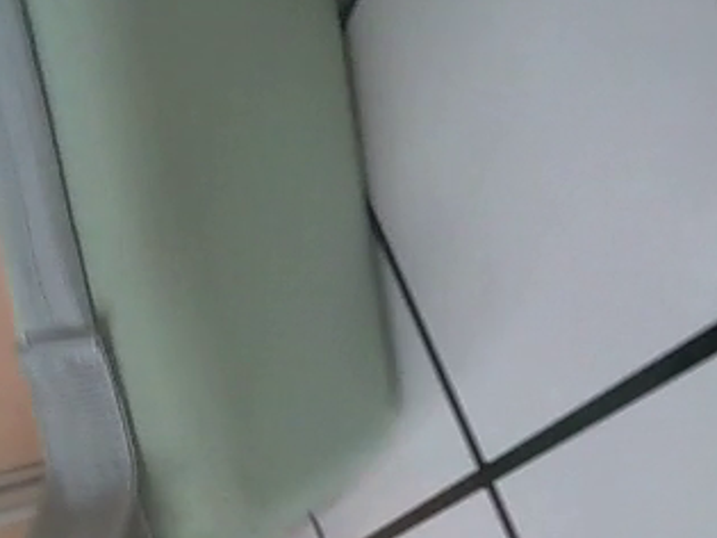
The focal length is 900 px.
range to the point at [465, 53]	16.3cm.
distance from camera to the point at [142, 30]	15.8cm.
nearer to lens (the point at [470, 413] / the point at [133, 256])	The point at [133, 256].
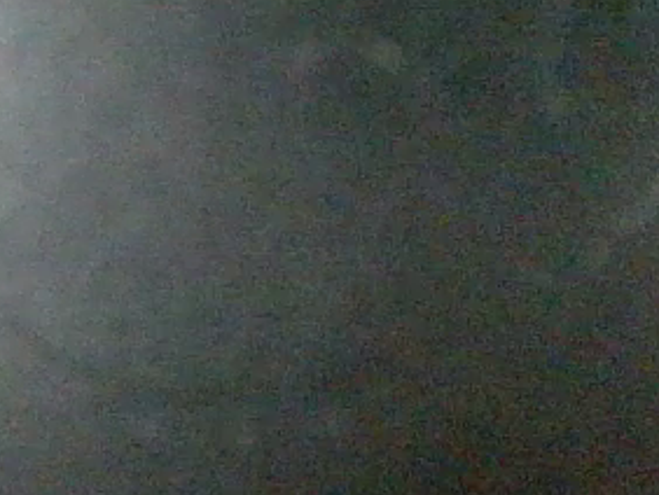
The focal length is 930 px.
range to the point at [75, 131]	2.8cm.
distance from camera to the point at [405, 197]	3.1cm.
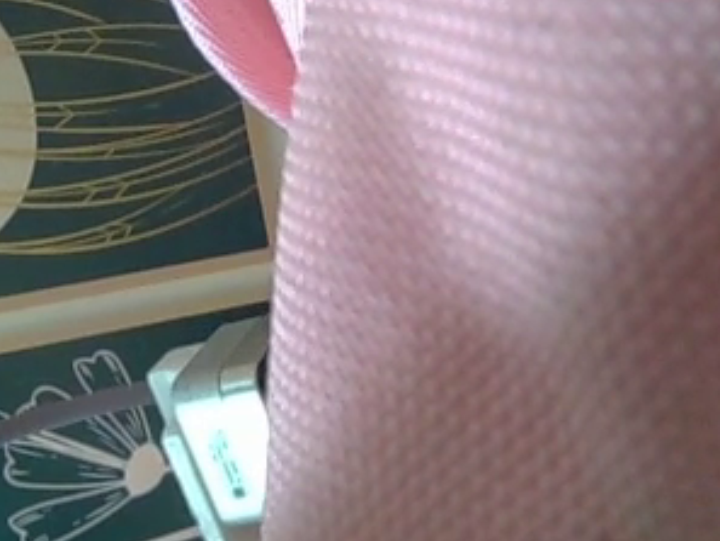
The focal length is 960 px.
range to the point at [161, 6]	79.6cm.
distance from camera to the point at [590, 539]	6.1cm.
